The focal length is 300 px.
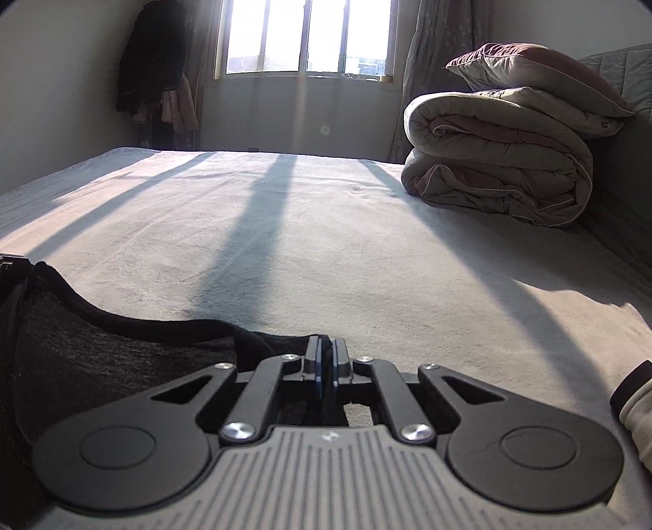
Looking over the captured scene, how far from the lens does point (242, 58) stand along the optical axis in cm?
195.8

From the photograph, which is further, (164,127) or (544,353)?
(164,127)

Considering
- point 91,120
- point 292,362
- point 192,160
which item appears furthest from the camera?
point 91,120

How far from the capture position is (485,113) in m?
0.543

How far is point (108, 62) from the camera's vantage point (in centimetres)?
138.9

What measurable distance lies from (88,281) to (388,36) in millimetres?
2417

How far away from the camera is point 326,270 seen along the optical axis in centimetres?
32.3

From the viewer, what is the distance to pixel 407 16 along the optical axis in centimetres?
154.9

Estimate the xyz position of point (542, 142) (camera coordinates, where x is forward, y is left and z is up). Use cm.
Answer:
(53.3, -50.4, 30.1)

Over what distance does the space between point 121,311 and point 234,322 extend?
111 millimetres

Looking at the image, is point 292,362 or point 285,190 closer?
point 292,362

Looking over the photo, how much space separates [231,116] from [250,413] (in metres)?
2.462

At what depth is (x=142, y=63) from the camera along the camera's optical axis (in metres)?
1.513

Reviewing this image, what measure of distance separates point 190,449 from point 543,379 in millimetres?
249

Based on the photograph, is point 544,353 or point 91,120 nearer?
point 544,353

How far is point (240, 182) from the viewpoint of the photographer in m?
0.668

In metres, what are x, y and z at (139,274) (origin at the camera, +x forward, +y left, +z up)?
(0.284, 0.204, -0.004)

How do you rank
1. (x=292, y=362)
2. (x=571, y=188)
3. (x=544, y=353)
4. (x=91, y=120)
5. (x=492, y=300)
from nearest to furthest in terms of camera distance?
1. (x=292, y=362)
2. (x=544, y=353)
3. (x=492, y=300)
4. (x=571, y=188)
5. (x=91, y=120)

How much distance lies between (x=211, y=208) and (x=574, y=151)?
0.828 meters

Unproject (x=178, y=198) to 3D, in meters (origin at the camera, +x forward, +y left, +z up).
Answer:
(0.532, 0.293, 0.142)

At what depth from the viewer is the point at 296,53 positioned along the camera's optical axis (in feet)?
6.313

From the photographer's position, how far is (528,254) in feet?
1.361

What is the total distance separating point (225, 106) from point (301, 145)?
0.707 m
